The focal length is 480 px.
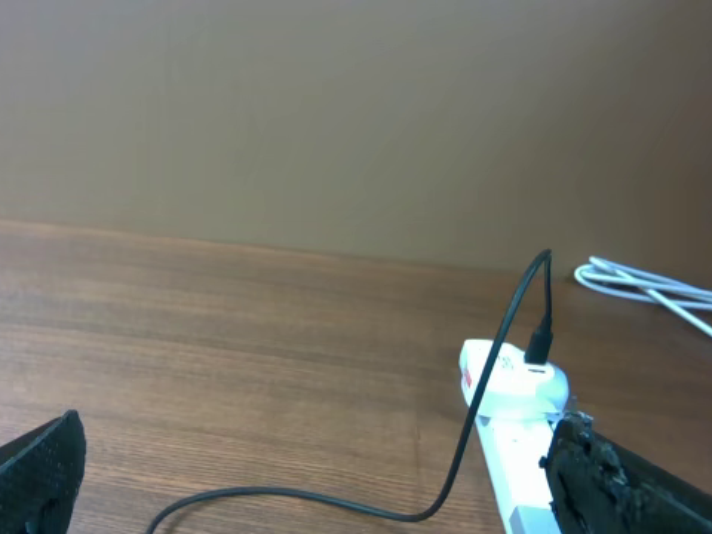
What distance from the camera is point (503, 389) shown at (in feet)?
1.133

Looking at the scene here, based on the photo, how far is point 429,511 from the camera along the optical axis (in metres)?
0.300

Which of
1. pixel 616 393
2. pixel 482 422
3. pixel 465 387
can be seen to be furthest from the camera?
pixel 616 393

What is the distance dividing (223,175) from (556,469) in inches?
22.21

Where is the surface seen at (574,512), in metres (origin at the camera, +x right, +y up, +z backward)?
(0.039, -0.044, -0.089)

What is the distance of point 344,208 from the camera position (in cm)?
62.0

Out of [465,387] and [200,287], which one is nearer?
[465,387]

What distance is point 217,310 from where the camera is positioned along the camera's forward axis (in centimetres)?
48.0

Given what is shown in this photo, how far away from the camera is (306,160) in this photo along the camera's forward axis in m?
0.592

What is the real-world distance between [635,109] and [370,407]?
470 mm

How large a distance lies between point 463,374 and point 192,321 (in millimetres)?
257

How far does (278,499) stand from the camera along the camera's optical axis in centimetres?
29.4

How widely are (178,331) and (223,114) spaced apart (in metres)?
0.275

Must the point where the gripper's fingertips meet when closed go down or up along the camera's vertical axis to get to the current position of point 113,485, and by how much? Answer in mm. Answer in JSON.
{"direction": "down", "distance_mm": 100}

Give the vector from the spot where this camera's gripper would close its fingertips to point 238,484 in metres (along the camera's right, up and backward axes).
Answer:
(-0.067, -0.103, -0.204)

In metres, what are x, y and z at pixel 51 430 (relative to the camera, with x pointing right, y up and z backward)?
(-0.053, -0.029, -0.080)

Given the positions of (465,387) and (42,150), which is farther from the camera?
(42,150)

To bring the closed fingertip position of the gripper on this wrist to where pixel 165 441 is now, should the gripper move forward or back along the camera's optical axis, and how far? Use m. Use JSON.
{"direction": "forward", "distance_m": 0.225}

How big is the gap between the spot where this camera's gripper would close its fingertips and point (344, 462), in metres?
0.253

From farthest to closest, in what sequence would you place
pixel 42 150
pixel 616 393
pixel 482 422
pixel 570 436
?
pixel 42 150 > pixel 616 393 > pixel 482 422 > pixel 570 436

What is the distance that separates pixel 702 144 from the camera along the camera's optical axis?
1.969ft

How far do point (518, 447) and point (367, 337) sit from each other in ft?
0.592

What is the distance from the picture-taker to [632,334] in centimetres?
54.7

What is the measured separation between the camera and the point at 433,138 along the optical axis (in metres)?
0.585

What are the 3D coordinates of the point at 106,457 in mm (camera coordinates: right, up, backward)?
(-164, -125, -301)

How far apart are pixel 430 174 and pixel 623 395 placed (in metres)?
0.314

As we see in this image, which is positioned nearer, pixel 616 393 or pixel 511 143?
pixel 616 393
